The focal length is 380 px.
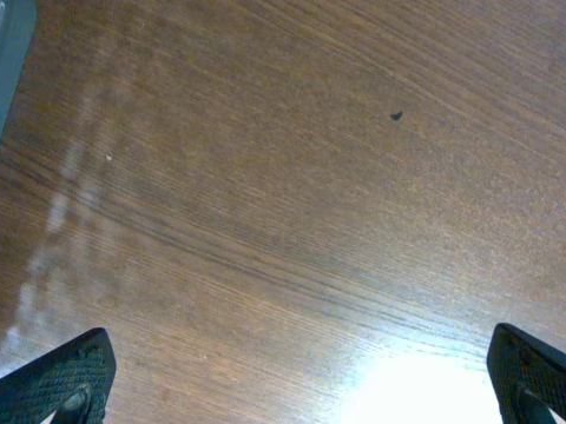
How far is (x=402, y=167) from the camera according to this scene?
0.864 ft

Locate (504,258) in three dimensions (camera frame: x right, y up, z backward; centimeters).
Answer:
(16.5, -3.5, -27.5)

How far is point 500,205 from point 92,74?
0.29 meters

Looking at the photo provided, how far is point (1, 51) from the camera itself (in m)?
0.22

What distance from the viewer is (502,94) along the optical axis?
0.834 feet

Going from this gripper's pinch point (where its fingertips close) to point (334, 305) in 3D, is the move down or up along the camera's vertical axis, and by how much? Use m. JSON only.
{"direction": "down", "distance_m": 0.036}

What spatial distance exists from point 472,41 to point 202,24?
178 millimetres

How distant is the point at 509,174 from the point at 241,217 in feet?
0.64

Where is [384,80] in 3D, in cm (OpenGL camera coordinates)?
(6.9, 8.8, -25.3)

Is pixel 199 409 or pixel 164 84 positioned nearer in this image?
pixel 164 84

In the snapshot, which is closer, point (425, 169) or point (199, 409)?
point (425, 169)

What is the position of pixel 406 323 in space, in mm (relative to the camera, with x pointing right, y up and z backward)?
(93, -84, -284)

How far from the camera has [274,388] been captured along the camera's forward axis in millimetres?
294

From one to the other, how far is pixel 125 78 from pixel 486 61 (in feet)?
0.79

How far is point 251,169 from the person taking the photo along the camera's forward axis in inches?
10.39

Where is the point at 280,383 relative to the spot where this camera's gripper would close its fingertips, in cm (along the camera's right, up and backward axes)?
(-0.7, -9.8, -19.9)

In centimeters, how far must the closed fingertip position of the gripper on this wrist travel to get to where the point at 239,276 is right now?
18.6

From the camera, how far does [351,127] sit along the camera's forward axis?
10.17 inches

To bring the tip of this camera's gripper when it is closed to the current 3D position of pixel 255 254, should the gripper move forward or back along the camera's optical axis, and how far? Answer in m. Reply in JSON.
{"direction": "forward", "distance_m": 0.180}

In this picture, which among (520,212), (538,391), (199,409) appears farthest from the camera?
(199,409)

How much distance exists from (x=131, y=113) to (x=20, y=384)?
8.59 inches

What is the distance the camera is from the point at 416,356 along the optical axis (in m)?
0.29

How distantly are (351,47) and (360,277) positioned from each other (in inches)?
6.26

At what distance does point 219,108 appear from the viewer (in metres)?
0.26

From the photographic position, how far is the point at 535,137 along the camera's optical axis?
25.9cm

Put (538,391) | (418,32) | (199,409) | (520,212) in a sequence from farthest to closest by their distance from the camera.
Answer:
(199,409), (520,212), (418,32), (538,391)
